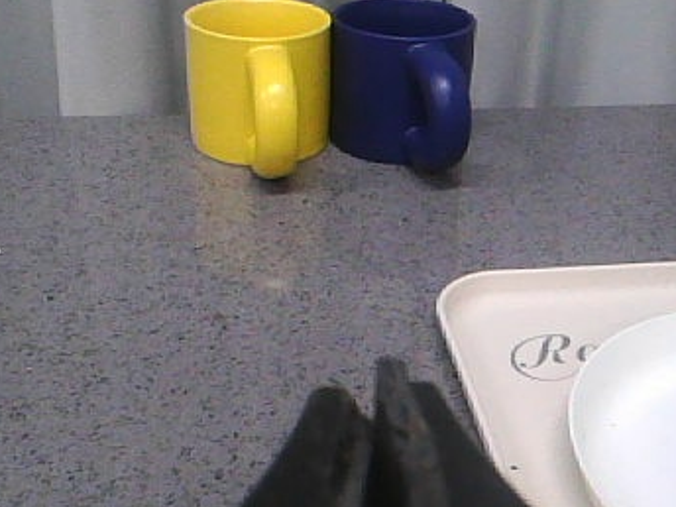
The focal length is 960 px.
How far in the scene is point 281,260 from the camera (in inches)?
19.23

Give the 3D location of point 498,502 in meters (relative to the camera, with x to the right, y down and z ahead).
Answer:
(0.014, 0.022, 0.086)

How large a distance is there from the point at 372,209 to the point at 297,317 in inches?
4.61

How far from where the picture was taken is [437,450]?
9.7 centimetres

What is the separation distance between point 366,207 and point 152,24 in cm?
21.1

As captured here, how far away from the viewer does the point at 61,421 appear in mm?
378

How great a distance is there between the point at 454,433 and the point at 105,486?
0.271 meters

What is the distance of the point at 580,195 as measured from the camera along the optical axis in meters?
0.558

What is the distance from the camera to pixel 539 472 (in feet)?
1.165

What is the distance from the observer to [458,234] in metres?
0.514

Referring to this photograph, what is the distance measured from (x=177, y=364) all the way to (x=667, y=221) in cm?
28.4

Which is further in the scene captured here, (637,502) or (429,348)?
(429,348)

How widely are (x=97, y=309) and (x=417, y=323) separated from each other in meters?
0.147

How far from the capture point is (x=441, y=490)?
89 millimetres

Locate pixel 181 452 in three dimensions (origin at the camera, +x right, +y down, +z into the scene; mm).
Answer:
(-58, 74, 362)

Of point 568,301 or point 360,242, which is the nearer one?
point 568,301

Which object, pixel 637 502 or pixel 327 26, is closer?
pixel 637 502

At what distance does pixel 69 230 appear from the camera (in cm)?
51.2

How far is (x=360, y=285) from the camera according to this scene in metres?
0.467

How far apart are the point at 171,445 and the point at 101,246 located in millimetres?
163

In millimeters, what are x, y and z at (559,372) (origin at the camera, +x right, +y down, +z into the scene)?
(94, 50, 407)

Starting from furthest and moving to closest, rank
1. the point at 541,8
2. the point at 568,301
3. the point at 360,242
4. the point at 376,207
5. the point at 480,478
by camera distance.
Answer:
the point at 541,8
the point at 376,207
the point at 360,242
the point at 568,301
the point at 480,478

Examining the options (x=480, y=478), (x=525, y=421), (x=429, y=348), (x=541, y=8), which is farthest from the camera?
(x=541, y=8)
